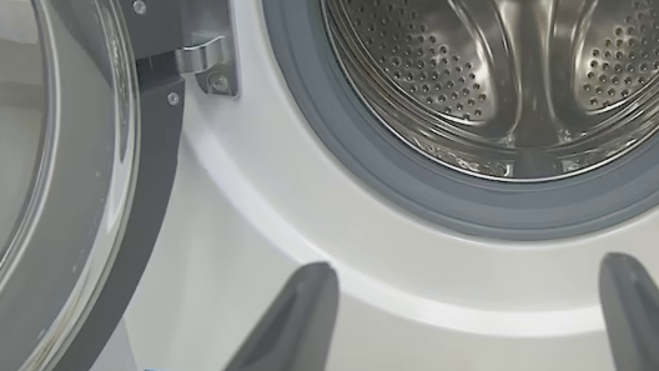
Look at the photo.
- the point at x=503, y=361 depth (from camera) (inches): 18.9
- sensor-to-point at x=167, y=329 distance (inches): 21.5
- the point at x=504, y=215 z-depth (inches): 17.5
